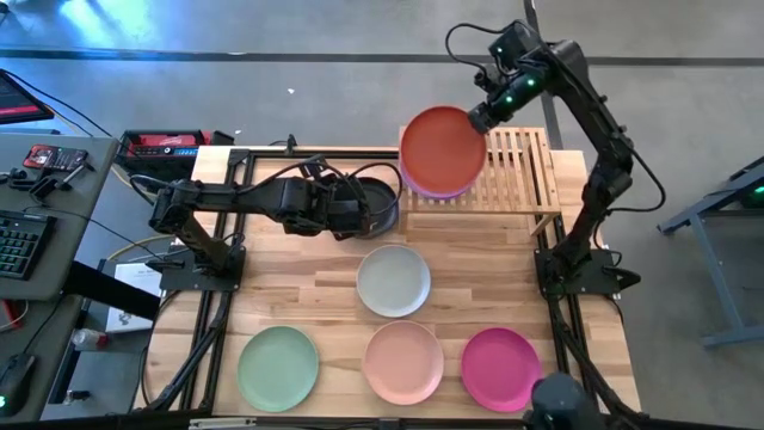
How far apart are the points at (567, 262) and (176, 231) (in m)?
0.850
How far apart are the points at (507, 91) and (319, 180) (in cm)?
41.2
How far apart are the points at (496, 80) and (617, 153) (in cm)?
26.8
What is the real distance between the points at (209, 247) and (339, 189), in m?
0.366
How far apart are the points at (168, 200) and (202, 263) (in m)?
0.258
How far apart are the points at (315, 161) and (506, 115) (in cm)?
40.1
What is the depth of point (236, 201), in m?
0.618
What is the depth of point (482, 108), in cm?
76.5
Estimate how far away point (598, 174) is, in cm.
68.3
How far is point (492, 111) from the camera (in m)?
0.783
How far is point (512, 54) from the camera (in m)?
0.701
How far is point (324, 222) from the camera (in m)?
0.639
